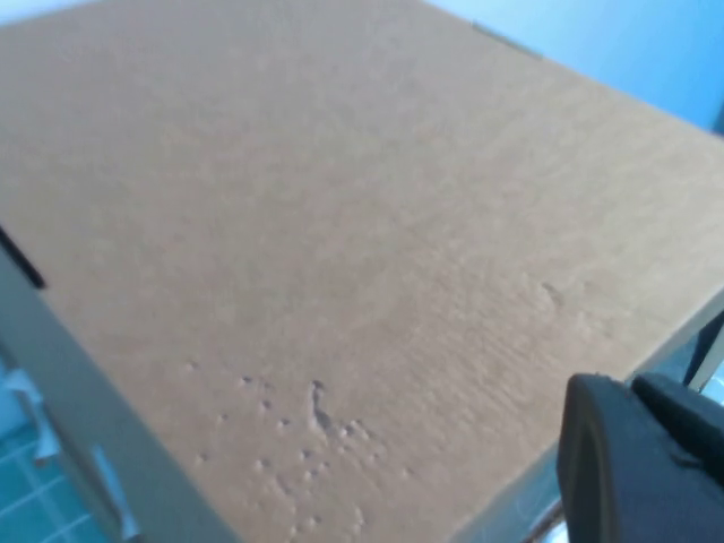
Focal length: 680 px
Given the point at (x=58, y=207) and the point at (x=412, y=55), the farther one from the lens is the point at (x=412, y=55).
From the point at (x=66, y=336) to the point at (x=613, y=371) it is 17 centimetres.
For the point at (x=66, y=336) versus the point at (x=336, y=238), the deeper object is the point at (x=336, y=238).
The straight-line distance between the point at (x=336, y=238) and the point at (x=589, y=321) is 9 centimetres.
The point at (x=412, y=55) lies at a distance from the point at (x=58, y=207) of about 19 centimetres.
